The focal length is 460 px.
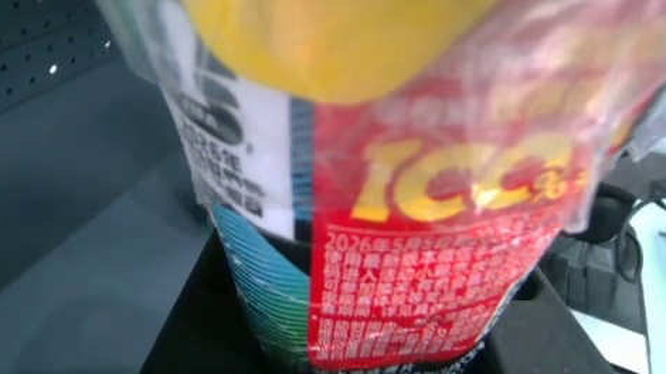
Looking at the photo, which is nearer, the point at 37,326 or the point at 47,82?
the point at 37,326

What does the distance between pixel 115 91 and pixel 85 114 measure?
0.163ft

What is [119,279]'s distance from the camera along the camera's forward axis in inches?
12.24

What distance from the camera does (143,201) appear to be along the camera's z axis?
0.373 meters

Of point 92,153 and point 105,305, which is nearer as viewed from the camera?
point 105,305

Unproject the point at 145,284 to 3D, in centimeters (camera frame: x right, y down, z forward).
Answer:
(-13.0, 6.7, 31.4)

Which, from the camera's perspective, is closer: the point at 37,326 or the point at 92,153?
the point at 37,326

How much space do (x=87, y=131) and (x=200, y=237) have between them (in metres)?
0.162

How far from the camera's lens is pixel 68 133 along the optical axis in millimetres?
400

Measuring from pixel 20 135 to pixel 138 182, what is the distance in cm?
11.2

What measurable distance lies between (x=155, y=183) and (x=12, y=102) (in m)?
0.168

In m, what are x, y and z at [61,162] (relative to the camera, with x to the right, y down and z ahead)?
(-0.225, -0.020, 0.372)

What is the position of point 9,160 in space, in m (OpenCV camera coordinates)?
(-0.262, -0.021, 0.361)

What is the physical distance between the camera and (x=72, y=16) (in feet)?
1.446

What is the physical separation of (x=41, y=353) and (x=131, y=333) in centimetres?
5.0

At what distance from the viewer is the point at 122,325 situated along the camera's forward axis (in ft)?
0.950

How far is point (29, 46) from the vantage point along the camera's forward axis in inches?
16.03

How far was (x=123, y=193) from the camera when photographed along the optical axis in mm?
371

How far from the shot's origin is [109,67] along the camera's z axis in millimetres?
493

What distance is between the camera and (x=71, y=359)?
0.266m

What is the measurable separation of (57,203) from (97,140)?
0.085 m
